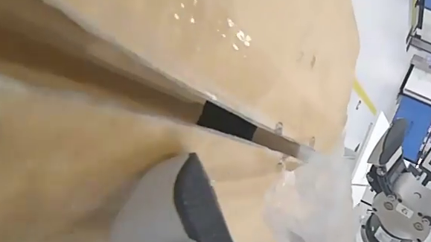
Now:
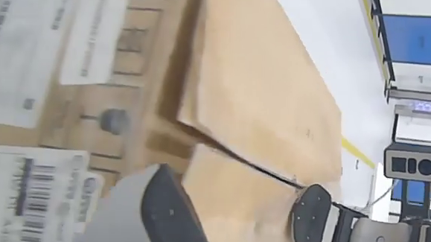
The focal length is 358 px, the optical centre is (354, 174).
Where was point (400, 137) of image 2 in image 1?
[408, 89]
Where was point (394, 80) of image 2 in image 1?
[420, 28]
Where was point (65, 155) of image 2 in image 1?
out of view
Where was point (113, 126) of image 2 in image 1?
out of view
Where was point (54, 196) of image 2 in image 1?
out of view
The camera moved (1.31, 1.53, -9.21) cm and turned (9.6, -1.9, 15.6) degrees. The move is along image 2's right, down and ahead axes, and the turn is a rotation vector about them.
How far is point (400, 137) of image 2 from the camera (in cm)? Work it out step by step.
Match in image 1: (408, 89)
Lens distortion: small
Corrected for the turn = (408, 89) rotated by (-9.6, 1.9, -15.6) degrees = (402, 137)
Parallax in x = 402 - 400 = 2 px, too small to triangulate
Depth ≈ 629.4 cm
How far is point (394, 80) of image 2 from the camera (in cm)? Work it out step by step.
Match in image 1: (420, 28)
Lens distortion: small
Corrected for the turn = (420, 28) rotated by (-9.6, 1.9, -15.6) degrees = (396, 80)
Parallax in x = 396 - 394 = 2 px, too small to triangulate
Depth ≈ 558.9 cm
